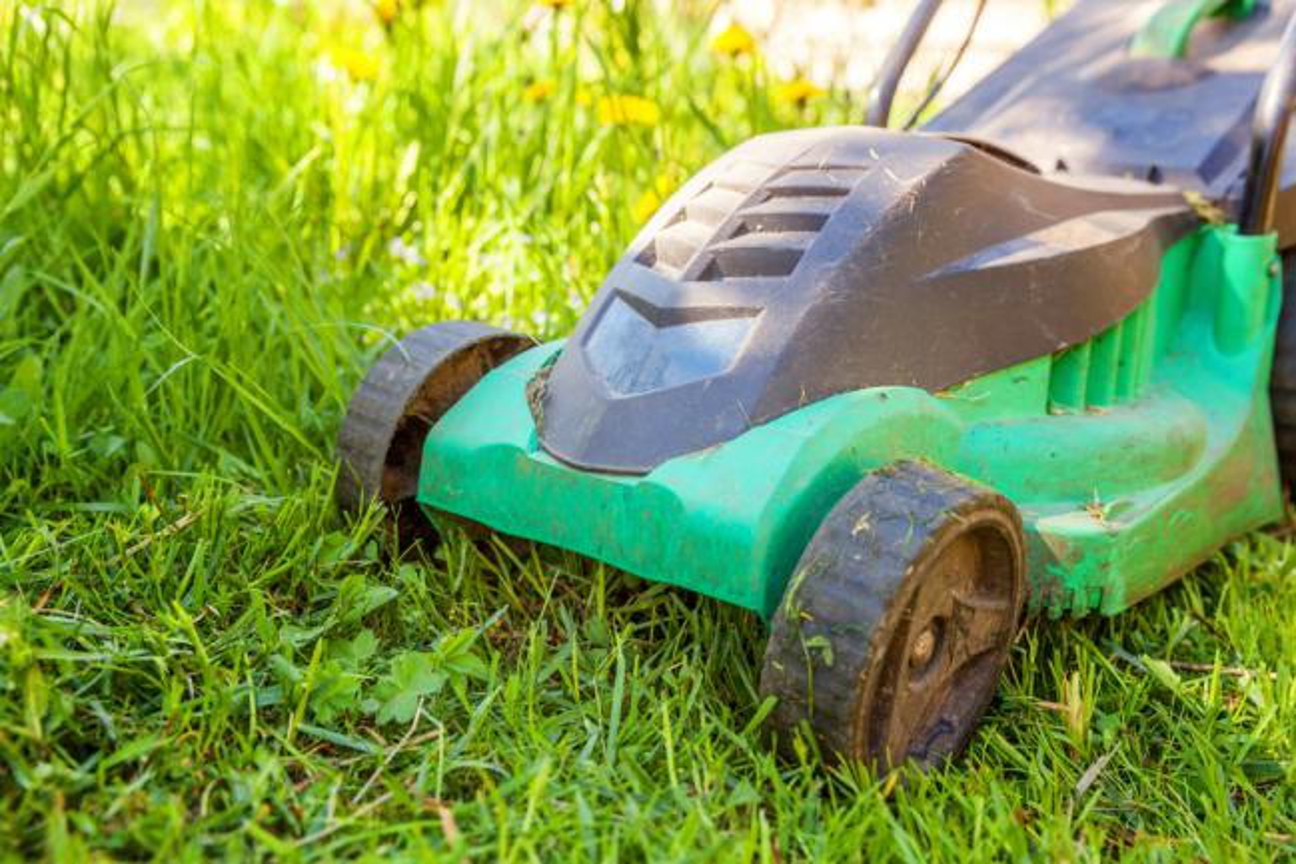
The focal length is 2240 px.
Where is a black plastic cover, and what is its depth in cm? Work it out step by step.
Position in the image: (839, 290)
Edge pixels: (546, 374), (1175, 194)
Apparent size = √((1175 - 546)² + (374 - 194)²) = 654 px
Real size ≈ 34.6 cm
Depth = focal length × real size / apparent size = 2240 × 34.6 / 654 = 118.5 cm
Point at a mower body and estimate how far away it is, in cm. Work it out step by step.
Position in the image: (885, 374)
Edge pixels: (430, 433), (1269, 344)
Apparent size = √((1269 - 430)² + (433 - 344)²) = 844 px
Real size ≈ 45.1 cm
Depth = focal length × real size / apparent size = 2240 × 45.1 / 844 = 119.7 cm
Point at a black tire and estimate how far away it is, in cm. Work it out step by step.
Position in the image: (897, 619)
Edge pixels: (837, 755), (961, 479)
Apparent size = √((961 - 837)² + (755 - 479)²) = 303 px
Real size ≈ 14.6 cm
Depth = focal length × real size / apparent size = 2240 × 14.6 / 303 = 107.9 cm
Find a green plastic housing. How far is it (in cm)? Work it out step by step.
Position in the image: (1019, 432)
Edge pixels: (432, 515), (1265, 414)
Apparent size = √((1265 - 432)² + (515 - 414)²) = 839 px
Real size ≈ 45.7 cm
Depth = focal length × real size / apparent size = 2240 × 45.7 / 839 = 122.0 cm
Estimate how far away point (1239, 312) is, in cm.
136.5
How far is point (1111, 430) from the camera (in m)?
1.255
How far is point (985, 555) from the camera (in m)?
1.140
